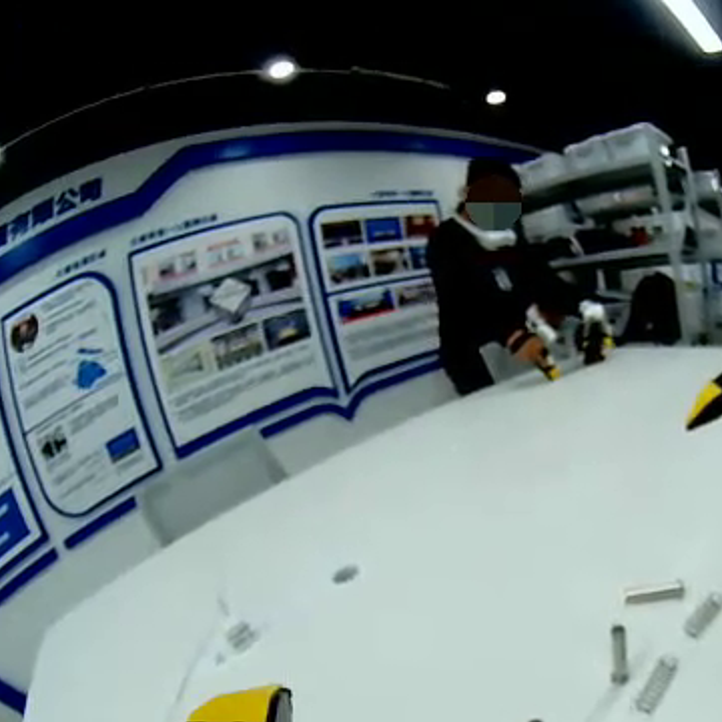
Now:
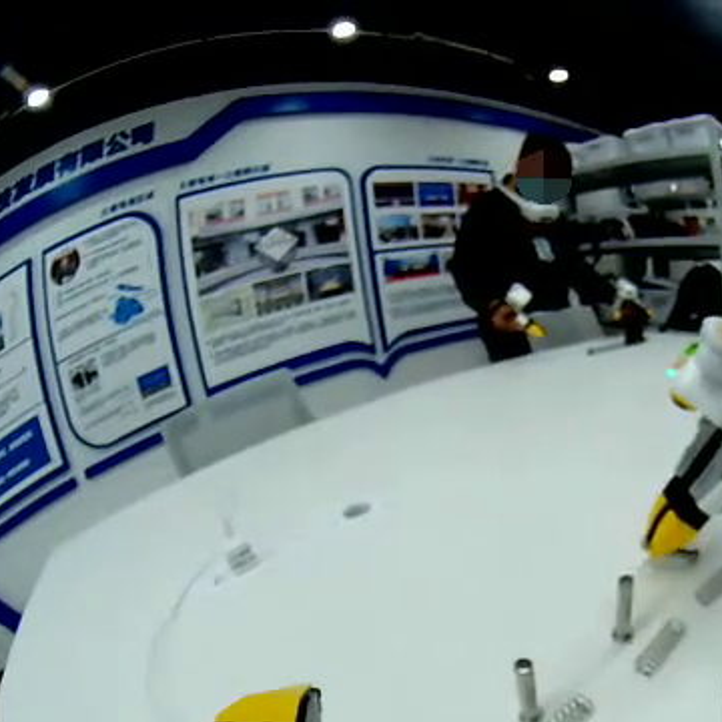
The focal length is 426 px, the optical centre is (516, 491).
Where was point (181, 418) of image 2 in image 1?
[153, 481]
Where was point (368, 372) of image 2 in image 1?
[332, 416]
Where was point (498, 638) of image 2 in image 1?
[503, 693]
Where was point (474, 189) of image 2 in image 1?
[420, 221]
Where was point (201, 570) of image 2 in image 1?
[200, 649]
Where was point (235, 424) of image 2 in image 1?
[207, 483]
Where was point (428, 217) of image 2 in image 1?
[377, 254]
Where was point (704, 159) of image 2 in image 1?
[646, 168]
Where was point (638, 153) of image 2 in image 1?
[580, 169]
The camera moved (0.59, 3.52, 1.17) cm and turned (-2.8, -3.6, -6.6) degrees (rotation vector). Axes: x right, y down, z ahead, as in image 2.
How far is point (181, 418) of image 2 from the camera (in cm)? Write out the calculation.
Same point in image 1: (153, 481)
Lens distortion: too large to triangulate
Depth ≈ 79.9 cm
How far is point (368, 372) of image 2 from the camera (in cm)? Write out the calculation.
Same point in image 1: (332, 416)
Lens distortion: too large to triangulate
Depth ≈ 222.3 cm
